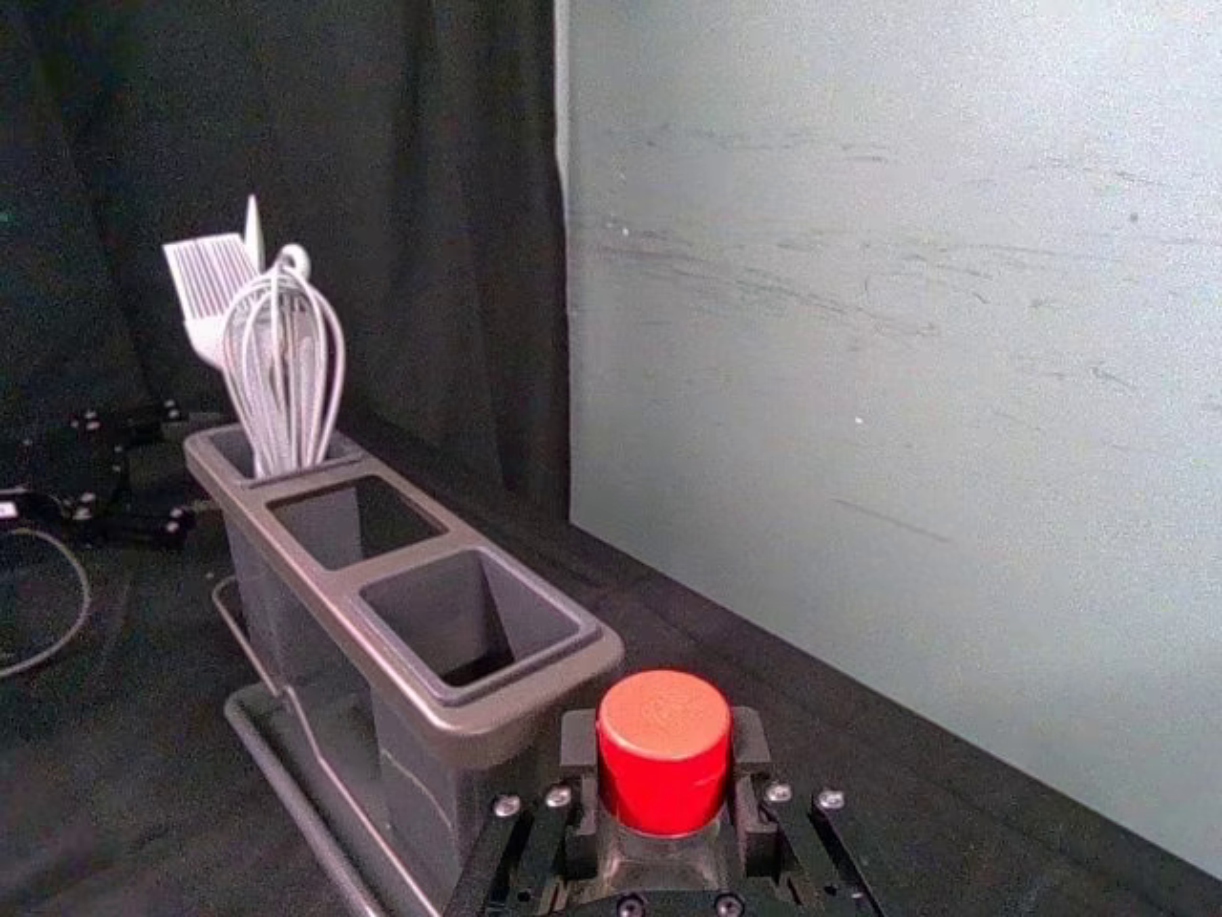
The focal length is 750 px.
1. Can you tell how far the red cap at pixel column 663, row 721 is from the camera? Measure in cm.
13.7 centimeters
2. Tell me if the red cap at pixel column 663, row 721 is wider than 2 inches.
No
